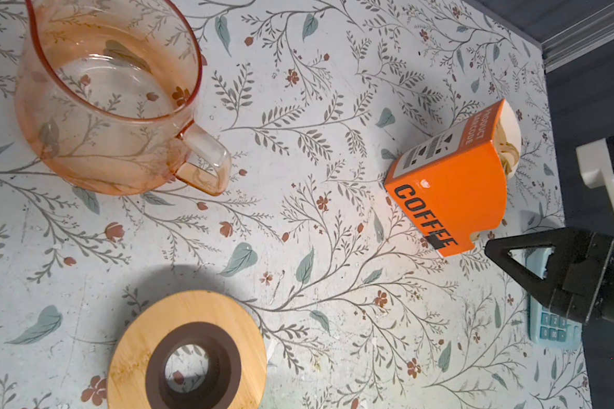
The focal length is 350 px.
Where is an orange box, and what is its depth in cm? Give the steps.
Position in the image: (446, 179)
Edge pixels: (440, 133), (492, 229)
Span in the image = √((492 - 440)² + (229 - 133)²) = 109 px
True span ≈ 9.6 cm
Distance from the camera = focal length × true span / span in the image = 350 × 9.6 / 109 = 30.8 cm
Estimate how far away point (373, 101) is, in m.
0.378
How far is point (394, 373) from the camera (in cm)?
34.1
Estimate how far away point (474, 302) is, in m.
0.419
